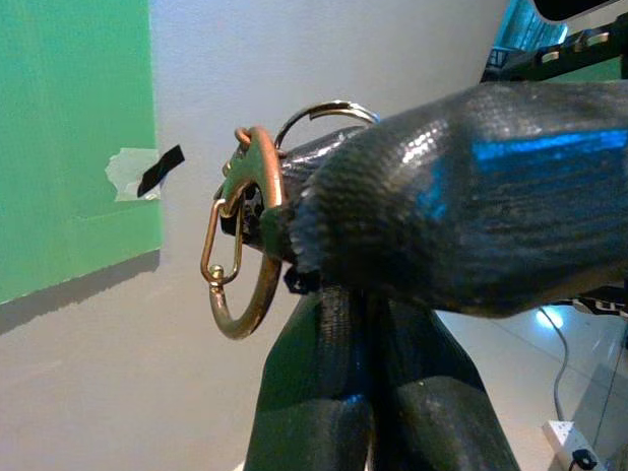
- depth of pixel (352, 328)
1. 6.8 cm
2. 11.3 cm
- 1
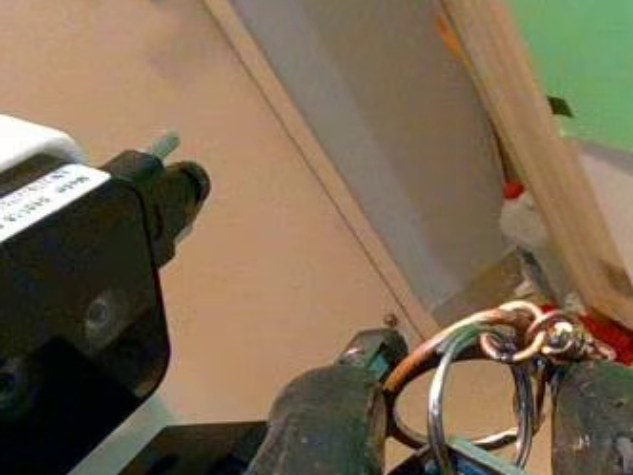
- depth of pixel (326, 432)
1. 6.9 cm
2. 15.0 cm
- 1
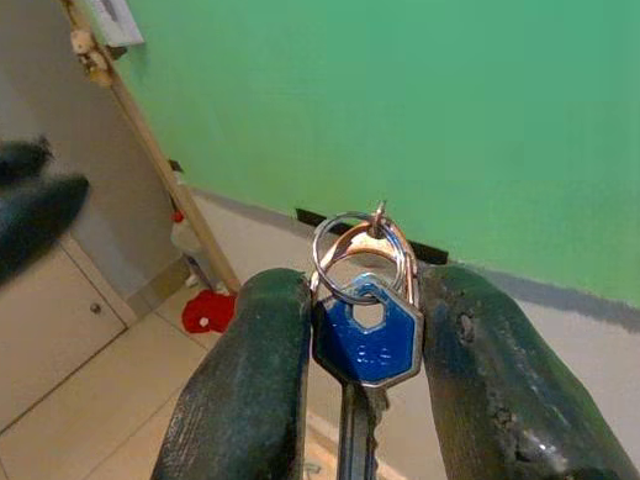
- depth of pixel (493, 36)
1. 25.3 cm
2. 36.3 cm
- 1
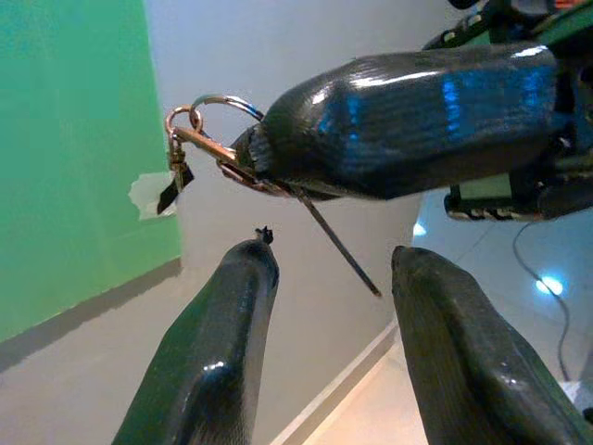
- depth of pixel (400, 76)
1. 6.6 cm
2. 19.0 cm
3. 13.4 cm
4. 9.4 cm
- 1
